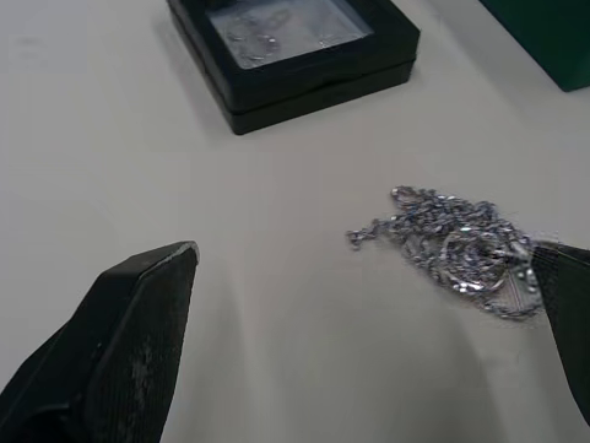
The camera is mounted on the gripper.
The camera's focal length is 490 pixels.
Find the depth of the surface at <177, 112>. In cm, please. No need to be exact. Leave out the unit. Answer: 17
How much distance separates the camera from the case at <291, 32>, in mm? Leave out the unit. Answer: 176
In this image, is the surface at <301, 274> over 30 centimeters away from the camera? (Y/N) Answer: N
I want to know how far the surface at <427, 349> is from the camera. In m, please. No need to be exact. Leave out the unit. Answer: 0.12
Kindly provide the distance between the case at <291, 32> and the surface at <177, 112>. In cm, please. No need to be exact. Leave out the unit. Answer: 5
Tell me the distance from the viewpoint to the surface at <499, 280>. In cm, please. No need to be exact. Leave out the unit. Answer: 13
